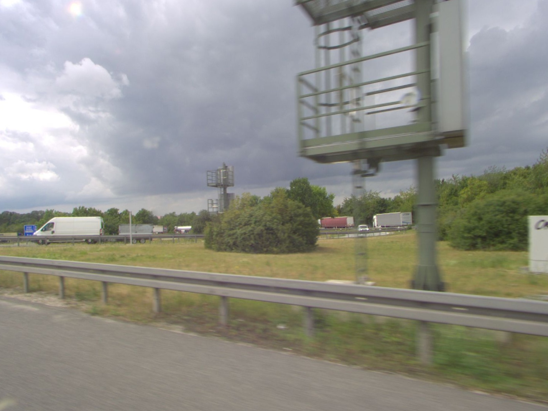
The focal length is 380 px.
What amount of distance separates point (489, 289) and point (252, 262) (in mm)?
8179

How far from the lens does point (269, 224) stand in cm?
2118

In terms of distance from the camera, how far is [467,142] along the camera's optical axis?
5729 mm

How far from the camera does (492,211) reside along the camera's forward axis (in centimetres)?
2205

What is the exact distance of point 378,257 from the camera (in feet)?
65.0

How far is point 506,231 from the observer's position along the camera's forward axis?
2171 centimetres

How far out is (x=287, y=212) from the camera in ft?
75.6

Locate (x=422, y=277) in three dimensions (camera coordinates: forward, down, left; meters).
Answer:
(5.67, 1.01, -2.15)

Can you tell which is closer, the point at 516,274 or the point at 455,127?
the point at 455,127

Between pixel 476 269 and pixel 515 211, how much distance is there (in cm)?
1049

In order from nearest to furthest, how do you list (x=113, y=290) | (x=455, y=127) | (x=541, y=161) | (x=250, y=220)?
(x=455, y=127)
(x=113, y=290)
(x=250, y=220)
(x=541, y=161)

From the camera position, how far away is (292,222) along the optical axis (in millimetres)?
22438

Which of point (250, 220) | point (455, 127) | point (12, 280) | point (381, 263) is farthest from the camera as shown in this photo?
point (250, 220)

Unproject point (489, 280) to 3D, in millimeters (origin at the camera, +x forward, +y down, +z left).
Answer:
(10632, 1945, -5776)

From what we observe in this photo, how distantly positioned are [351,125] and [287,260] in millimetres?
10856

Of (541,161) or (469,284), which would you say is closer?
(469,284)

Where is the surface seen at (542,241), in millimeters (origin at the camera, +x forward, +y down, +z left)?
(12911, 1132, -8602)

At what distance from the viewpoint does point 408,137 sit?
5236 mm

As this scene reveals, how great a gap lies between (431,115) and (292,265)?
9.61 metres

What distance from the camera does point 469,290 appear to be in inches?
366

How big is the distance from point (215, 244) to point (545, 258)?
1538 cm

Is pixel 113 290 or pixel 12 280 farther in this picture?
pixel 12 280

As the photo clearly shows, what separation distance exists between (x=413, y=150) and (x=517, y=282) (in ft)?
21.9
